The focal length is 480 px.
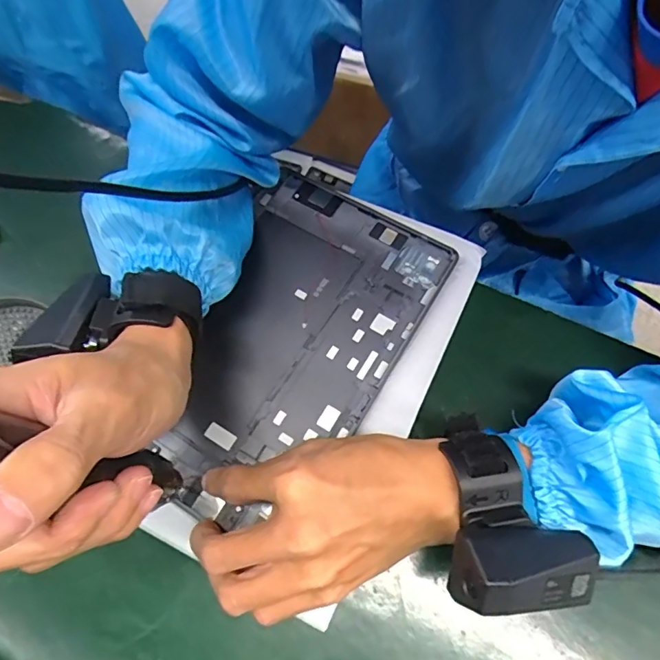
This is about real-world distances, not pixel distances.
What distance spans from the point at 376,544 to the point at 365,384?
0.114m

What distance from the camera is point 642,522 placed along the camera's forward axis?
0.239 meters

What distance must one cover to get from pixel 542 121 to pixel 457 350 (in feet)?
0.513

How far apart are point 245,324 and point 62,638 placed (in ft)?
0.706

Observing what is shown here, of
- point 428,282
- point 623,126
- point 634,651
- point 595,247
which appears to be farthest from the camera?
point 595,247

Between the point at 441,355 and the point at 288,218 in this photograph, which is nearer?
the point at 441,355

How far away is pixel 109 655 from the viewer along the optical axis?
27.2 cm

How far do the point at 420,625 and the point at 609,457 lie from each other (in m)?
0.145

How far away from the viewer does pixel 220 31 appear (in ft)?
0.906

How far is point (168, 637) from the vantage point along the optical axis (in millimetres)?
276

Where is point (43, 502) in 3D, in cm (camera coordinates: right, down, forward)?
(-8.6, 5.2, 14.3)

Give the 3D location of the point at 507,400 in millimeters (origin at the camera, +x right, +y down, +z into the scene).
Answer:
(122, 49, 330)

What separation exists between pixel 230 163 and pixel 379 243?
0.126 metres

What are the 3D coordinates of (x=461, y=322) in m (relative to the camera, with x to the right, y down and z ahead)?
(0.096, -0.006, 0.348)

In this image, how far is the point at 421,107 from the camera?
300mm

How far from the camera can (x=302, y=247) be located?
1.230ft

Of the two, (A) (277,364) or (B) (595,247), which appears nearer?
(A) (277,364)

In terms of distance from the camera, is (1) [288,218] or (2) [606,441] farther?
(1) [288,218]

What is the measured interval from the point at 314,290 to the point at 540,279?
9.70 inches

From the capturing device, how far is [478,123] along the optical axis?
31.4cm

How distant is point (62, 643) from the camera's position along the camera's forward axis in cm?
27.2

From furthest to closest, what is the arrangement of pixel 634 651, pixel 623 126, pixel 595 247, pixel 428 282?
pixel 595 247
pixel 428 282
pixel 634 651
pixel 623 126

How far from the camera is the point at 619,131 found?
22.3cm
